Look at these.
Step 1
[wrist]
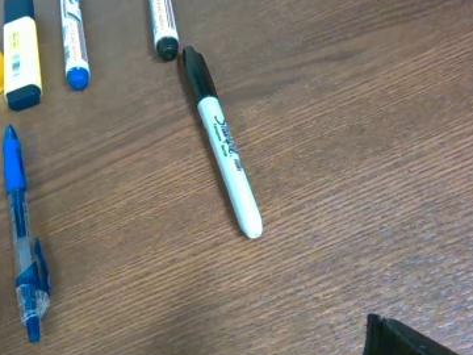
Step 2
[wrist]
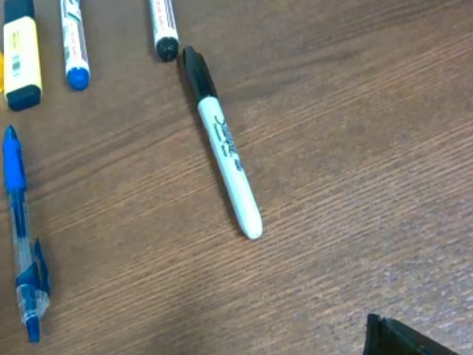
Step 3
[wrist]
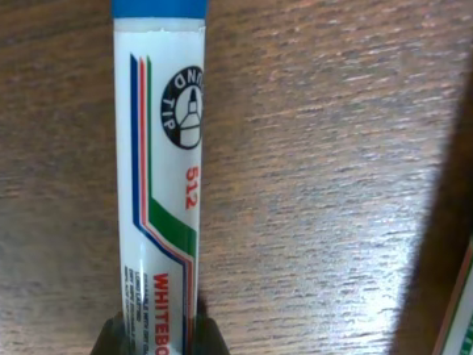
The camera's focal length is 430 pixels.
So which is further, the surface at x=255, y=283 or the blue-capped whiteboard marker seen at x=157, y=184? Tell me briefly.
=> The surface at x=255, y=283 lies farther out.
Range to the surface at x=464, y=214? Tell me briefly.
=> Maybe 9.3 cm.
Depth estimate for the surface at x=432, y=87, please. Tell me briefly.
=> It's 8.4 cm away.
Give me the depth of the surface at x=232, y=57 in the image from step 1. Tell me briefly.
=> That's 27.6 cm.
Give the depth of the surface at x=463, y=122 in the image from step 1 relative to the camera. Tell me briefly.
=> Its depth is about 23.0 cm.
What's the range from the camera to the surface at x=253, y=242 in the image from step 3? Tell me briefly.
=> I'd estimate 9.2 cm.
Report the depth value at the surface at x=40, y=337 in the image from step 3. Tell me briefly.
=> Its depth is about 9.7 cm.
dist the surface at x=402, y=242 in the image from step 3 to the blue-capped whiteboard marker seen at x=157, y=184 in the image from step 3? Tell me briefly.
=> 5.4 cm or so.
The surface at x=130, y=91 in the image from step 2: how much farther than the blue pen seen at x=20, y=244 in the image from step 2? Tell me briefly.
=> Just about 6.0 cm.
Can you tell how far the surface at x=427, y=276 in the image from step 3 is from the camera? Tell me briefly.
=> The depth is 9.7 cm.
